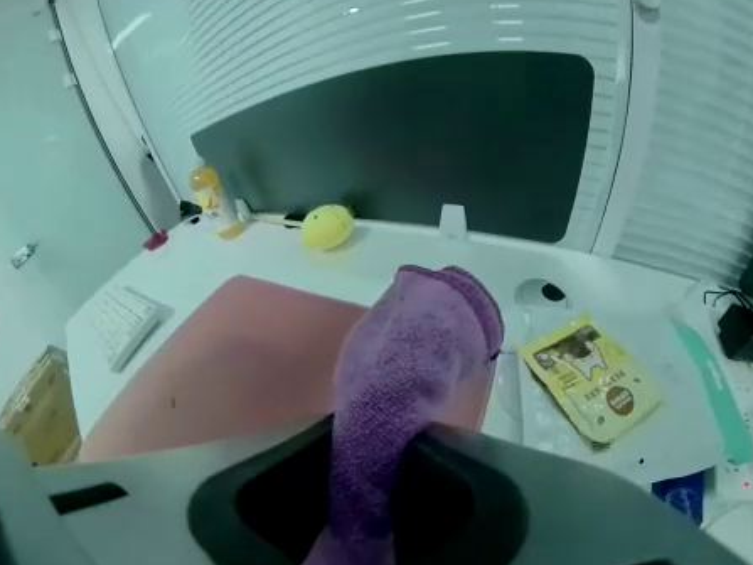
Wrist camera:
**Question:** Quick check: width of the yellow ball?
(A) 4.0 cm (B) 8.2 cm
**Answer:** B

**Question:** For this photo, is the yellow ball or the snack packet closer to the camera?
(A) the snack packet (B) the yellow ball
**Answer:** A

